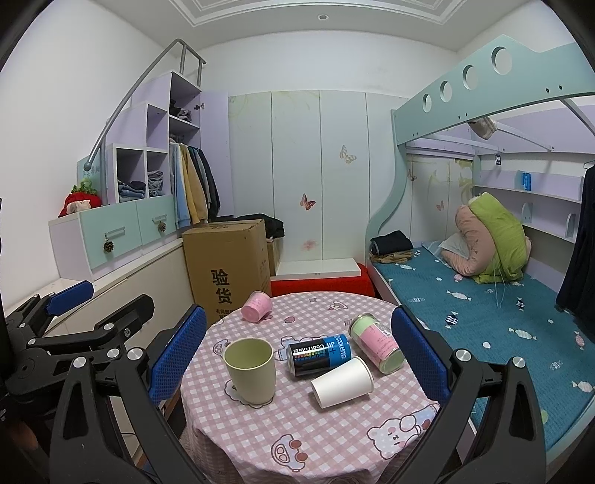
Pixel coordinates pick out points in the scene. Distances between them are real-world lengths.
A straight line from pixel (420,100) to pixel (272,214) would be 1.44 m long.
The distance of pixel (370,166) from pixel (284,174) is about 0.72 m.
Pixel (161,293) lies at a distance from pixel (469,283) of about 1.83 m.
